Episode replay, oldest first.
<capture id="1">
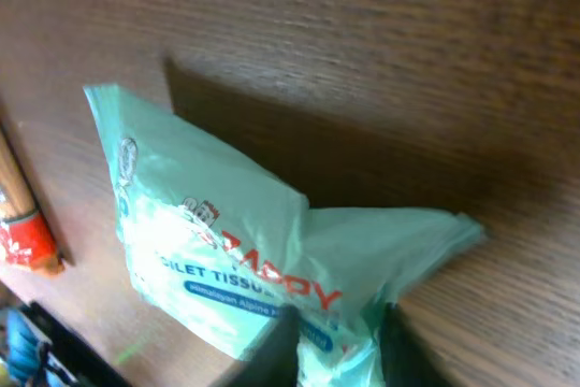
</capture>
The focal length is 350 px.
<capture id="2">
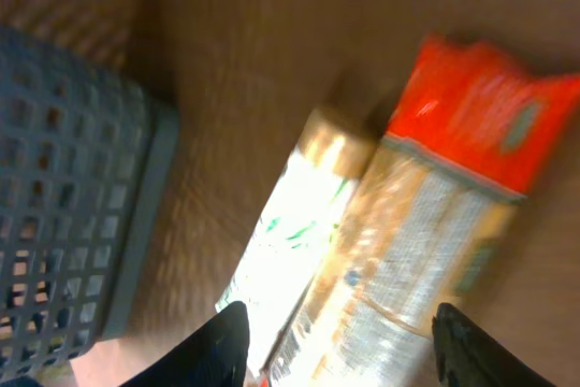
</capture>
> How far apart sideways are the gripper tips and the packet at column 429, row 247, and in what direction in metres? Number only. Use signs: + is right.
+0.044
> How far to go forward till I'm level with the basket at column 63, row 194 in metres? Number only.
0.240
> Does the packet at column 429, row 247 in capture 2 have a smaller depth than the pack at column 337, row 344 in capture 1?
no
